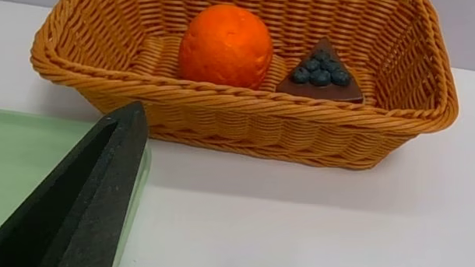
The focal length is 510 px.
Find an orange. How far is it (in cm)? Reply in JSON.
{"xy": [225, 48], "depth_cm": 38.5}
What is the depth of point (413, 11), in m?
0.458
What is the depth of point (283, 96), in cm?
33.7
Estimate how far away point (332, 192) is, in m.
0.402
